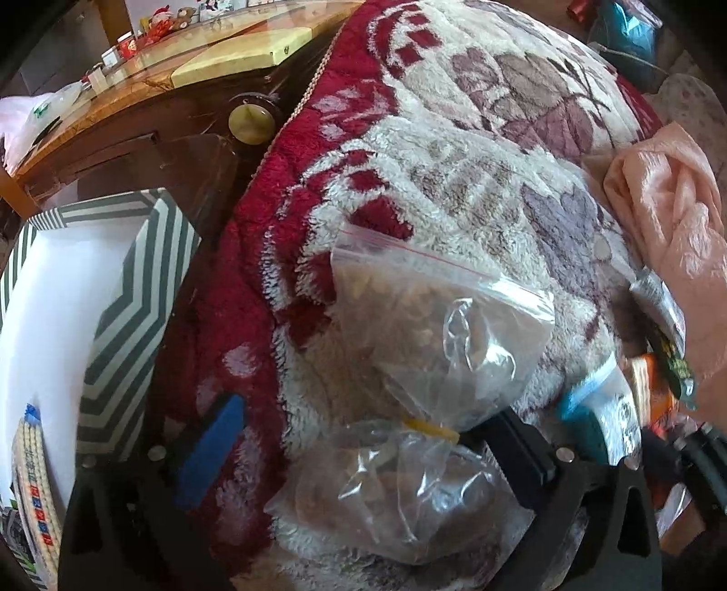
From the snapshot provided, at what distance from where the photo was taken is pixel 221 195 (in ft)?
0.47

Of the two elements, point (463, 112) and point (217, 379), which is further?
point (463, 112)

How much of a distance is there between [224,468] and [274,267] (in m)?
0.09

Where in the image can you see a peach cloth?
[673, 218]

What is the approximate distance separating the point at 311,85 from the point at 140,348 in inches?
10.53

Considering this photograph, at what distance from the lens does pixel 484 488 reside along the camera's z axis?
0.253 feet

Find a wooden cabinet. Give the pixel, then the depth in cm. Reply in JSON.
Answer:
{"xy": [150, 141], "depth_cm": 33.8}

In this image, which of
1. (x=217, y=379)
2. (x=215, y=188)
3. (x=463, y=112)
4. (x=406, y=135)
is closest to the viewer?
(x=217, y=379)

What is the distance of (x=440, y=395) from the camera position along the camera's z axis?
0.08 metres

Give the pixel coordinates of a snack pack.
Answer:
(32, 478)

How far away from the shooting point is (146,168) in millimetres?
141

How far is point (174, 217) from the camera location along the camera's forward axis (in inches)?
3.42

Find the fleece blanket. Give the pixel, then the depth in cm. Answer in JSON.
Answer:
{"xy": [455, 182], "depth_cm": 14.5}

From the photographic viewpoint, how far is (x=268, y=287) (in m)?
0.12

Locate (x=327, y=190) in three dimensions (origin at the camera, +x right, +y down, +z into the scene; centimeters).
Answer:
(-1.8, -6.7, 14.2)

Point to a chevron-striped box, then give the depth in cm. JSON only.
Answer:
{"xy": [132, 318], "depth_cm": 7.4}

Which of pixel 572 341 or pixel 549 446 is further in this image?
pixel 572 341

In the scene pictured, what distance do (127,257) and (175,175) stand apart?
109 millimetres

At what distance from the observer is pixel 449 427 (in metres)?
0.08

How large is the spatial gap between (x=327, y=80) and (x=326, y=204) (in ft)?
0.58

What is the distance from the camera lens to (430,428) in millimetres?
79

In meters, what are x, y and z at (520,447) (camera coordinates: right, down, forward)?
(0.050, 0.042, 0.069)
